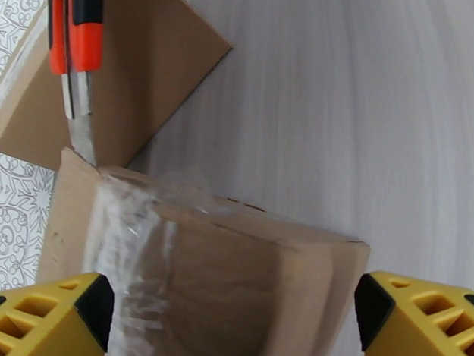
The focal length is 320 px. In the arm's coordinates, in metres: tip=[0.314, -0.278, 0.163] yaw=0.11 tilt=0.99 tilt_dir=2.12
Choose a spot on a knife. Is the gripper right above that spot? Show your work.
Knife: at (86, 34)
Where the gripper would land: (344, 271)
Offset right in the image ≈ -0.044 m
Offset up in the image ≈ 0.091 m
Image right, in the arm's axes = (cos(yaw), sin(yaw)) = (cos(0.11), sin(0.11)) = (0.994, 0.110)
Image up, in the arm's axes = (-sin(yaw), cos(yaw)) = (-0.110, 0.994)
Move = offset right · image right + offset up · image up = -0.044 · (0.994, 0.110) + 0.091 · (-0.110, 0.994) = (-0.054, 0.086) m
New position = tip + move = (0.314, -0.278) + (-0.054, 0.086) = (0.260, -0.192) m
Length of the move = √((-0.054)² + 0.086²) = 0.102 m
Lined up (within 0.02 m)? 0.102 ≥ 0.02, so no
